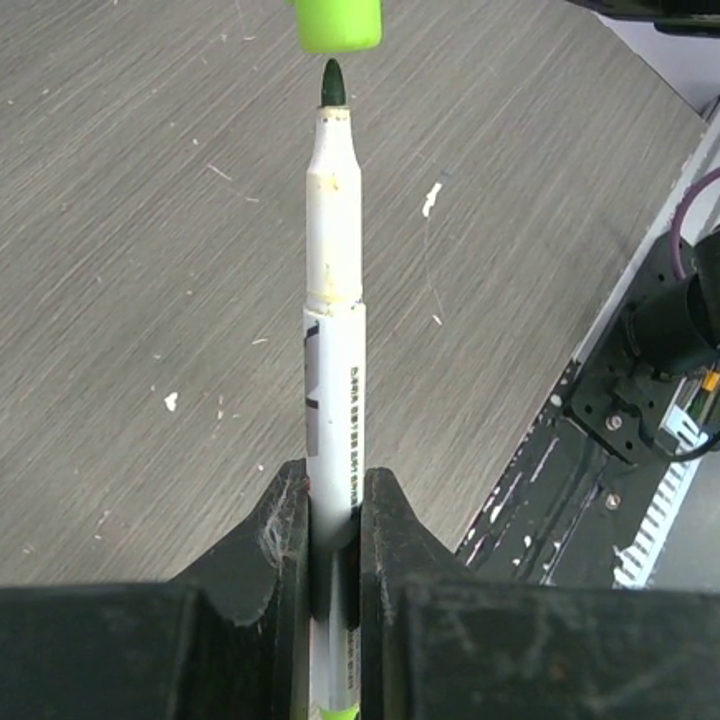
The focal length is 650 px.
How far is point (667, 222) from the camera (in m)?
0.538
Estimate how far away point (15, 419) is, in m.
0.338
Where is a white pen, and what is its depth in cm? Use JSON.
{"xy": [333, 313], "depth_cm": 9.9}
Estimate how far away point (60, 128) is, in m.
0.383
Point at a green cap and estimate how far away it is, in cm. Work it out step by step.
Position in the image: (333, 25)
Edge pixels: (298, 27), (381, 27)
Size in pixels = 381 - 298 = 83 px
Actual size ~ 1.1 cm
Distance = focal length * actual size / size in pixels = 650 * 1.1 / 83 = 8.6 cm
